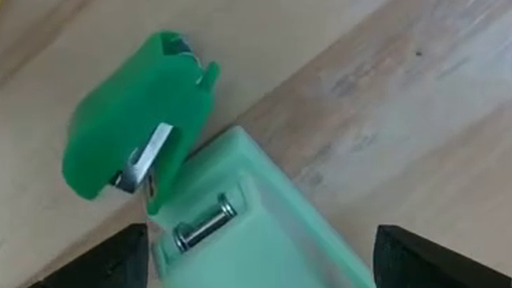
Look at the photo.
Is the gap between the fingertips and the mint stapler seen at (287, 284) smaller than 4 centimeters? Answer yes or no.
yes

